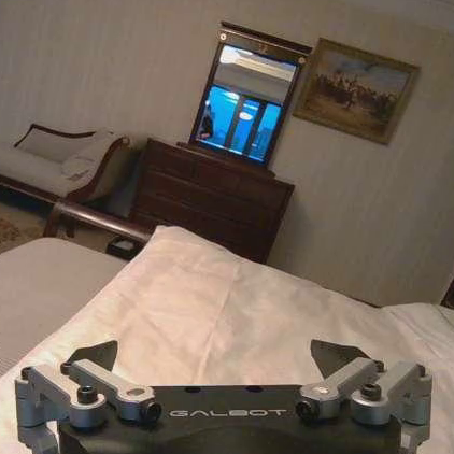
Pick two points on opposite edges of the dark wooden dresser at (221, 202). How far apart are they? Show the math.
True span ≈ 110.5 cm
Opposite edges: (141, 177), (279, 221)
Span in the image = √((279 − 141)² + (221 − 177)²) = 145 px
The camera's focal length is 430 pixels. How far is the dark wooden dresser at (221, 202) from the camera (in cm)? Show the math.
Distance = focal length × true span ÷ span in the image = 430 × 110.5 ÷ 145 = 327.7 cm
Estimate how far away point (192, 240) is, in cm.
172.6
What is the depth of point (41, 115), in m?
3.772
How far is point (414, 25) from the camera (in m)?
3.183
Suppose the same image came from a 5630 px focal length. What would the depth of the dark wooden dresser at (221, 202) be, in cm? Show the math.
Distance = focal length × true span ÷ span in the image = 5630 × 110.5 ÷ 145 = 4290.4 cm
